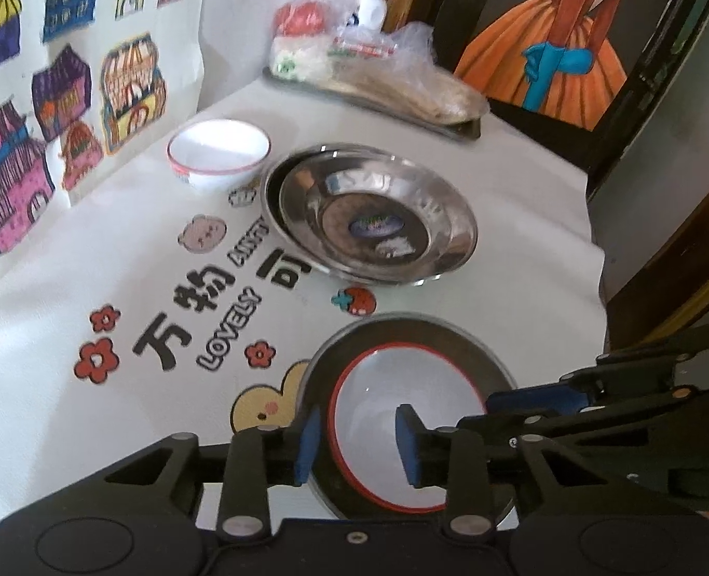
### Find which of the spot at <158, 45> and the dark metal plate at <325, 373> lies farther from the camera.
Farther: the spot at <158, 45>

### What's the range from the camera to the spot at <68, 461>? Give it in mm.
About 158 mm.

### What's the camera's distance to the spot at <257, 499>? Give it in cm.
The depth is 6.4 cm.

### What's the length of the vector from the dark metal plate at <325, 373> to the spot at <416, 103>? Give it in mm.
About 403 mm.

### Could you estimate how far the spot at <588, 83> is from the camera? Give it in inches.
34.6 in, roughly.

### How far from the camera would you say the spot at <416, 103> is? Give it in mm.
Around 452 mm.

